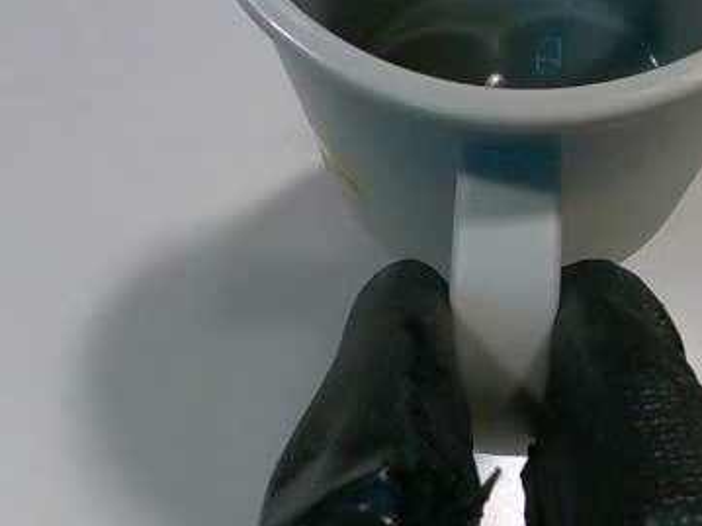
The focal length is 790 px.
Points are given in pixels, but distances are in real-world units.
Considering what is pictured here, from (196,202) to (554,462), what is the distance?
0.145 m

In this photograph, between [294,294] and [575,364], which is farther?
[294,294]

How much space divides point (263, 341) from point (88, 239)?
0.169ft

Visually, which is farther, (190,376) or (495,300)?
(190,376)

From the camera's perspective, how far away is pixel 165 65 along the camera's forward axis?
22.3 cm

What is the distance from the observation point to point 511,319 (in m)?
0.083

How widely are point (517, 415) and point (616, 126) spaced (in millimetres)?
33

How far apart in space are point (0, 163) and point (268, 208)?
0.070m

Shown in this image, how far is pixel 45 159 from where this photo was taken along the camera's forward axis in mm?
211

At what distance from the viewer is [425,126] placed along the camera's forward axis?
0.082m

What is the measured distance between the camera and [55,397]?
0.605 ft

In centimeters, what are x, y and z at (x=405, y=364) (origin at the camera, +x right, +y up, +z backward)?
(0.5, -0.9, -7.1)

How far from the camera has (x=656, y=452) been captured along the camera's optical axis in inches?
2.40

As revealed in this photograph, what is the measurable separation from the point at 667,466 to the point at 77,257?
0.166m

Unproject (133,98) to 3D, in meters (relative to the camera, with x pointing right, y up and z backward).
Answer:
(-0.058, 0.044, -0.218)

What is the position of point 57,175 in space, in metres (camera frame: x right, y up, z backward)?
(-0.074, 0.023, -0.208)

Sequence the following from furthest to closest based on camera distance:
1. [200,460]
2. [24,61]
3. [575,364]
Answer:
1. [24,61]
2. [200,460]
3. [575,364]

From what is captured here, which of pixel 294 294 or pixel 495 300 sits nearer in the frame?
pixel 495 300

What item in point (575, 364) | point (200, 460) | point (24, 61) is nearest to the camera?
point (575, 364)

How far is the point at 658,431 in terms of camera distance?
6.2 cm

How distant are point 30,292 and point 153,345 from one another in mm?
34

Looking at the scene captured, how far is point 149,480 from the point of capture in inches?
6.89

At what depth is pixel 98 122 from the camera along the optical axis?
0.704 feet
